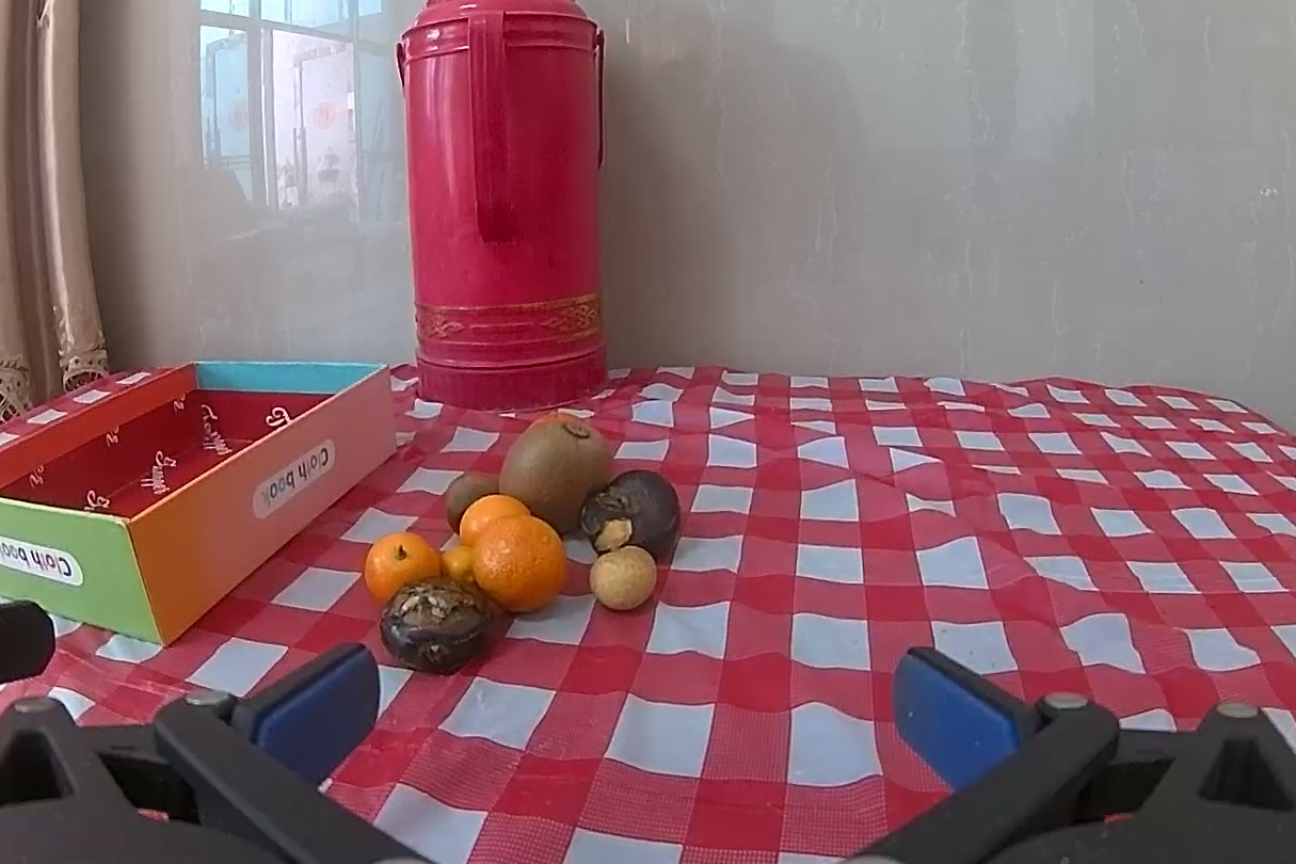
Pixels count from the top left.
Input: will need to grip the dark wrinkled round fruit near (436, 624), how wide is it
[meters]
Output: Width-wise, the dark wrinkled round fruit near (436, 624) comes in at 0.040 meters.
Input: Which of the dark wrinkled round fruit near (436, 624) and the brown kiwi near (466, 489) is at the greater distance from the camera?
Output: Of the pair the dark wrinkled round fruit near (436, 624) and the brown kiwi near (466, 489), the one farther out is the brown kiwi.
